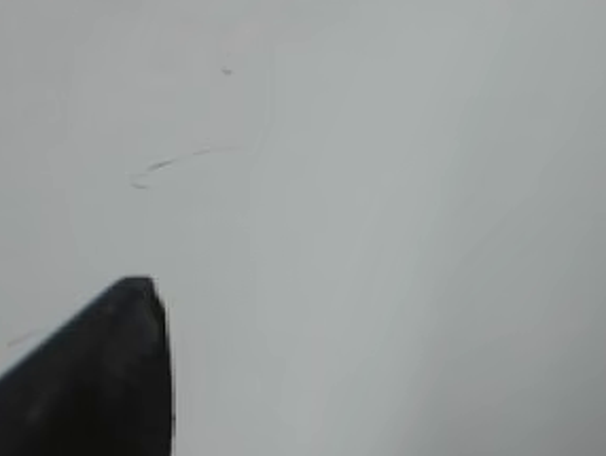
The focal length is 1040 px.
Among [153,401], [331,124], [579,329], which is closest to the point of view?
[153,401]

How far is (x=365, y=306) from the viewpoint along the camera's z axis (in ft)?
1.169

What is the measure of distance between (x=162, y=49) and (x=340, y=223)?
10.7cm

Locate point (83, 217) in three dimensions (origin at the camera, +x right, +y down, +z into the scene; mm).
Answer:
(-76, -5, 385)

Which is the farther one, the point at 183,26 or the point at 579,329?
the point at 183,26

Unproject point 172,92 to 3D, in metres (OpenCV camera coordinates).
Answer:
(-0.050, -0.052, 0.406)

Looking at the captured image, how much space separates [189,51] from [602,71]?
162mm

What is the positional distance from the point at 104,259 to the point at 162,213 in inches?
0.97

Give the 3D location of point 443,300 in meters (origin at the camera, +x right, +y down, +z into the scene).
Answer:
(0.048, 0.025, 0.354)

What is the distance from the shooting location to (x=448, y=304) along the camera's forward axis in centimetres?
35.3

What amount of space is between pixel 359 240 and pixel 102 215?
0.301 feet

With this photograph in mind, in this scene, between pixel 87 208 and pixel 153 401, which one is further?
pixel 87 208

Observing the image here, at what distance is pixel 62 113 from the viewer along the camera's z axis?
40.7 centimetres

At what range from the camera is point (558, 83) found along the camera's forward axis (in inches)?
15.26

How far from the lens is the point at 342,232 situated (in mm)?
370

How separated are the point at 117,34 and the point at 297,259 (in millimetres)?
126

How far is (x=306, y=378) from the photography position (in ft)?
1.139

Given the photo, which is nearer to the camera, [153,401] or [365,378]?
[153,401]

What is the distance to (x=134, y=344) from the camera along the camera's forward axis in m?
0.111

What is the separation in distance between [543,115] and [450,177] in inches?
1.74

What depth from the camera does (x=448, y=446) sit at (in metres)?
0.331

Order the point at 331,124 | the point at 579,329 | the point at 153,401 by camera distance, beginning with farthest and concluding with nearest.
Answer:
the point at 331,124
the point at 579,329
the point at 153,401

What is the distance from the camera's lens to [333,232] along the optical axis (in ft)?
1.216
